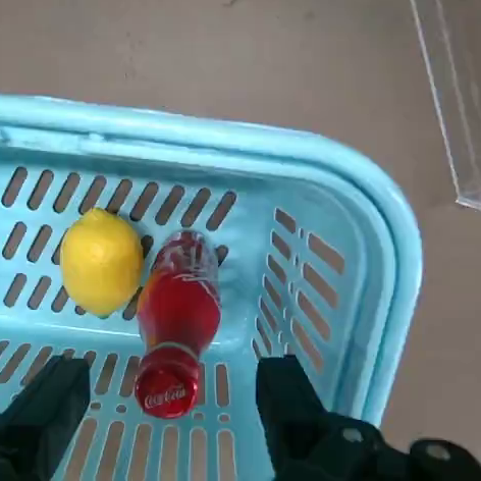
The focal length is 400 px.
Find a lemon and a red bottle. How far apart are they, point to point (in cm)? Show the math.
Lemon: at (103, 261), depth ~ 28.8 cm
Red bottle: at (178, 318), depth ~ 21.0 cm
Difference across the image ~ 6.5 cm
Depth difference = 28.8 - 21.0 = 7.8 cm
Total distance = sqrt(difference across the image**2 + depth difference**2) = sqrt(6.5**2 + 7.8**2) = 10.2 cm
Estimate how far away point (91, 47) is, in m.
0.30
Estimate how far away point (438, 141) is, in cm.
32.0
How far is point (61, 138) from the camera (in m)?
0.15
